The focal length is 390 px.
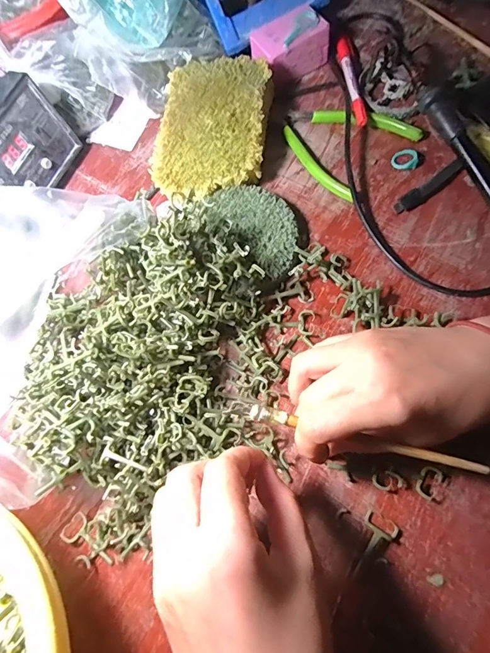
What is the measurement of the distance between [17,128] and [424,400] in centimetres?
38.6

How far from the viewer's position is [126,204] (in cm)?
30.3

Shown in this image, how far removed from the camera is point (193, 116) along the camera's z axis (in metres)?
0.349

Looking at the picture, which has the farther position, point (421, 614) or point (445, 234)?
point (445, 234)

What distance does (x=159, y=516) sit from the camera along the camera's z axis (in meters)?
0.206

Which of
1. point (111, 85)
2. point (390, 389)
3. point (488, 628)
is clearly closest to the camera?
point (390, 389)

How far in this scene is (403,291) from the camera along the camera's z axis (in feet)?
1.027

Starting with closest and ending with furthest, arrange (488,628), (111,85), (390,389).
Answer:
(390,389) < (488,628) < (111,85)

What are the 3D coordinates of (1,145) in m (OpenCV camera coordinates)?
(-0.208, -0.155, 0.334)

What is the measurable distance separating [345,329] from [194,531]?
19.0 centimetres

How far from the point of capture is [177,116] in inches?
13.86

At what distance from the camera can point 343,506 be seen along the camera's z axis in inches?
10.51

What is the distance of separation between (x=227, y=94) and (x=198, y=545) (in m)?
0.353

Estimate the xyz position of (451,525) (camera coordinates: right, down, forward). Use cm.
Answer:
(13.4, 12.9, 25.3)

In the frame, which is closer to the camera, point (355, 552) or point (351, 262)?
point (355, 552)

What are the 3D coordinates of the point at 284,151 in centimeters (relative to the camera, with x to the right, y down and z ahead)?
(3.9, -16.9, 37.8)

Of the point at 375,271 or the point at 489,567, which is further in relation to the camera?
the point at 375,271

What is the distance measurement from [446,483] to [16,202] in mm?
398

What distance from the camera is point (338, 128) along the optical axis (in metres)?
0.377

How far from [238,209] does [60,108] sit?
0.747 feet

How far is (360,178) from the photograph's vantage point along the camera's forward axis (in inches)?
14.01

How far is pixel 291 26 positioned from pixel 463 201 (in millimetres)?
239

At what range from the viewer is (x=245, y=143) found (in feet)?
1.114
